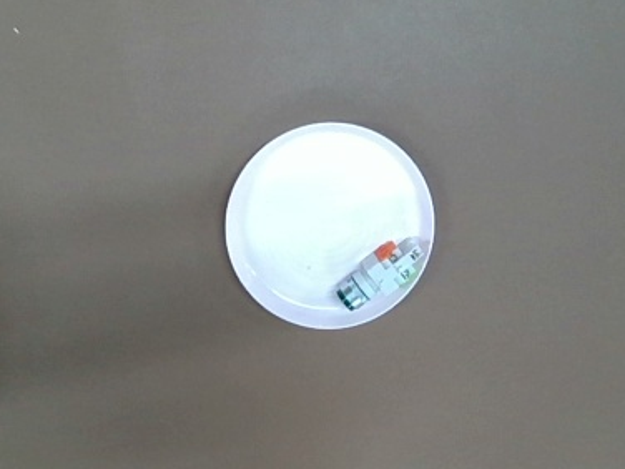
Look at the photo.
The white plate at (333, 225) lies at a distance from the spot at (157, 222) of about 15.9 cm.
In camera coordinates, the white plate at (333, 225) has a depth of 58.4 cm.
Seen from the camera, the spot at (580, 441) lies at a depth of 64.2 cm.
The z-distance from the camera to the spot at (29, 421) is 60.9 cm.
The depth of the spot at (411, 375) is 61.9 cm.
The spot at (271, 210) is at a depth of 57.8 cm.
